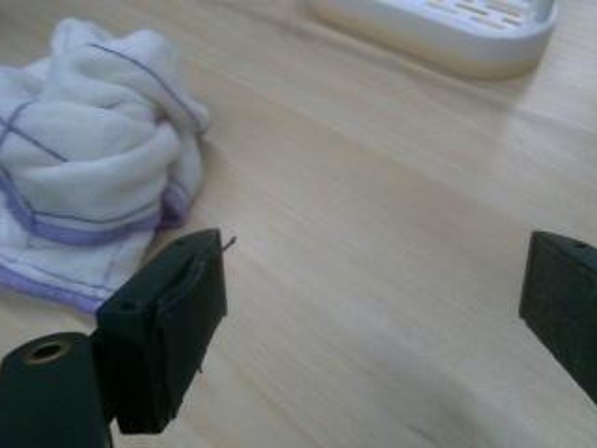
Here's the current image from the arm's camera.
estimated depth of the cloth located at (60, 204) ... 16.1 cm.
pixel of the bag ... Not in the image.
